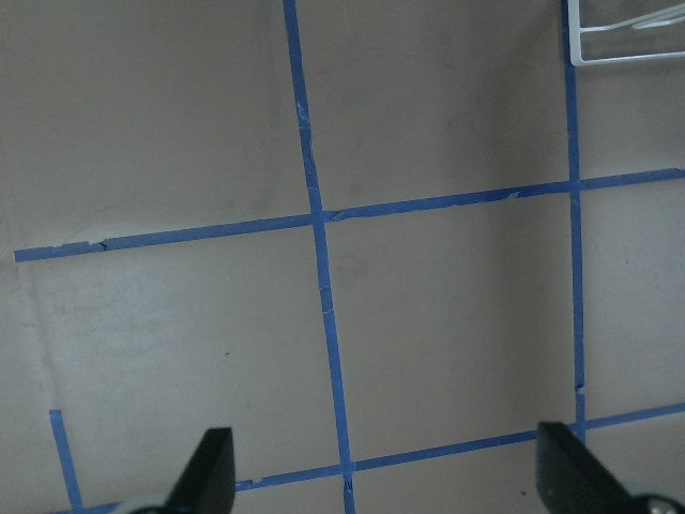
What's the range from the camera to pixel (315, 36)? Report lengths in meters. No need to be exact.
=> It's roughly 0.41 meters from the lens.
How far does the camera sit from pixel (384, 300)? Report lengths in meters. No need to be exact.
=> Its depth is about 0.45 meters.
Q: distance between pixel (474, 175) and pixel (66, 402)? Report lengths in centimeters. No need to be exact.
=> My estimate is 41 centimeters.
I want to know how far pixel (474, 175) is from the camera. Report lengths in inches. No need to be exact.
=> About 17 inches.
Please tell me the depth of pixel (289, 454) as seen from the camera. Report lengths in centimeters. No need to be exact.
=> Close to 46 centimeters.
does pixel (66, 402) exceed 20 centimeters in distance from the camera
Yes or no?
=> Yes
